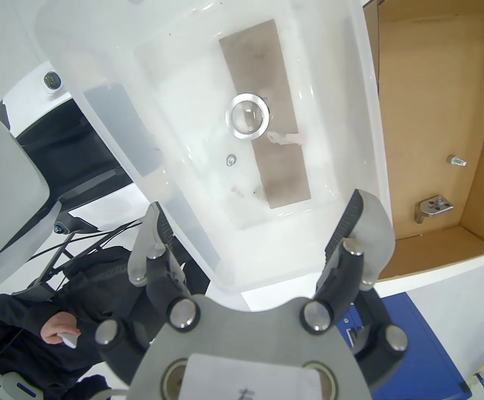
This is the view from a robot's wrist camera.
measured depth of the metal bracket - 25.3 centimeters.
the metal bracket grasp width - 2.8 centimeters.
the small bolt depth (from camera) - 23.9 centimeters.
